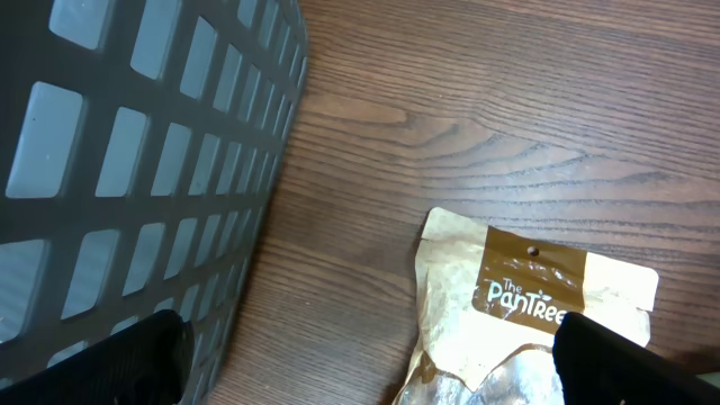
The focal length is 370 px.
[request] What is the projected distance from the fingertips to the brown snack pouch along the approach direction? Use a full sentence.
[reply] For the fingertips to be even with the brown snack pouch, the arm must advance 5.0 inches.
[request] Do you need to move left to be aligned with the brown snack pouch?
[reply] no
